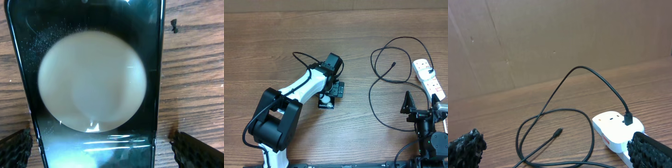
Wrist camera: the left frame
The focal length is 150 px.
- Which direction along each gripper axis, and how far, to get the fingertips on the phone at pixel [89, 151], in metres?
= left: 0.008, down: 0.009, back: 0.003
